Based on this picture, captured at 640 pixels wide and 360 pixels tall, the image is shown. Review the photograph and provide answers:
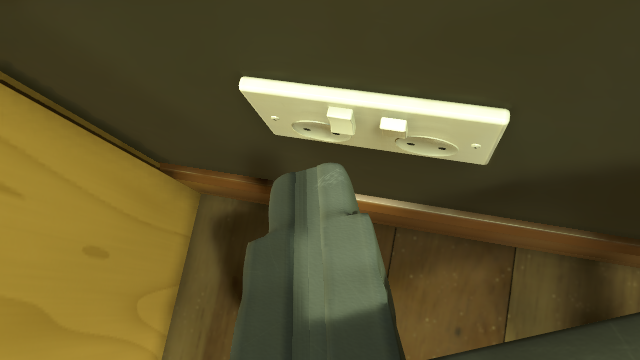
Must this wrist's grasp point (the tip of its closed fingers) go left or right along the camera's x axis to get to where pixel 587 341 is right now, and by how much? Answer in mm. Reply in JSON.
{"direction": "right", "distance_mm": 29}

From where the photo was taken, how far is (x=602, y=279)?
2.088 feet

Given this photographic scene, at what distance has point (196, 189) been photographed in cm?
70.6

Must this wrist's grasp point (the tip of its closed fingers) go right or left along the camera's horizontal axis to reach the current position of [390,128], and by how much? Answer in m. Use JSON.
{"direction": "right", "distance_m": 0.039}

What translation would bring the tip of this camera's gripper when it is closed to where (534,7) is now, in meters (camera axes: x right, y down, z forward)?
(0.074, -0.064, 0.041)

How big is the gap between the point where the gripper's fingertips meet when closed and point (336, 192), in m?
0.022

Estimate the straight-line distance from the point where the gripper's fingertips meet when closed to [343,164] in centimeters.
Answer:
32.7

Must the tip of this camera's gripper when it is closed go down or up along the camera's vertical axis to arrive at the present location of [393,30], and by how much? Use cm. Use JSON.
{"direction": "up", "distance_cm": 6.6}

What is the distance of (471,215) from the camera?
0.576 m

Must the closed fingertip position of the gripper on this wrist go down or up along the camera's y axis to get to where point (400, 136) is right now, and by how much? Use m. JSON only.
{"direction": "up", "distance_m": 0.030}

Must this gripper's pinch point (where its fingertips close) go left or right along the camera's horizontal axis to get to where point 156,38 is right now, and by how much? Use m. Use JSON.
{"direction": "left", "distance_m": 0.082}

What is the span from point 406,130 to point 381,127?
15mm

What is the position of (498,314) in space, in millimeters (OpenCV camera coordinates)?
(204, 154, 645)

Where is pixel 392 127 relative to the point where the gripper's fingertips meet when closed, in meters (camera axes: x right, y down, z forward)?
(0.040, -0.033, 0.148)

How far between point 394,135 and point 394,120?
0.061 ft

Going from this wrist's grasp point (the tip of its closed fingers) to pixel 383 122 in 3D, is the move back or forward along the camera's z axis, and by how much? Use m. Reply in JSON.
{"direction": "forward", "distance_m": 0.149}

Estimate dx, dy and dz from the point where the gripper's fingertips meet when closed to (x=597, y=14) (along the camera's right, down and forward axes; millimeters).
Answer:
(94, -61, 37)

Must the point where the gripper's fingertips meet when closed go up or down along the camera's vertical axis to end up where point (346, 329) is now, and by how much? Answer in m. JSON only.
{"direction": "down", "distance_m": 0.018}

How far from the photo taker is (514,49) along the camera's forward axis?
0.738 ft
